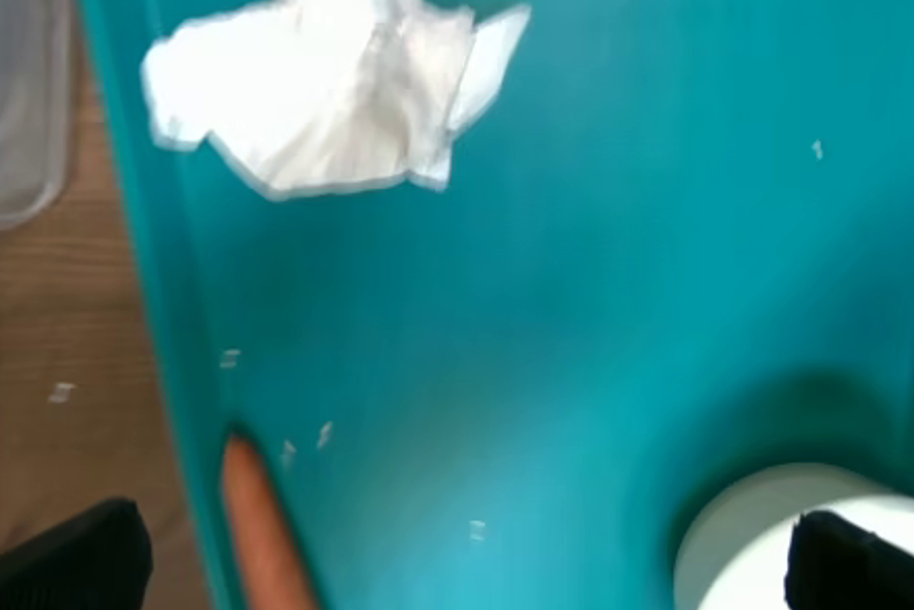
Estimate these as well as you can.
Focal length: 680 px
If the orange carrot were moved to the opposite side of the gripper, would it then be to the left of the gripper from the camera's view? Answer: no
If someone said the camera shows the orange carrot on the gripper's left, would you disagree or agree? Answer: agree
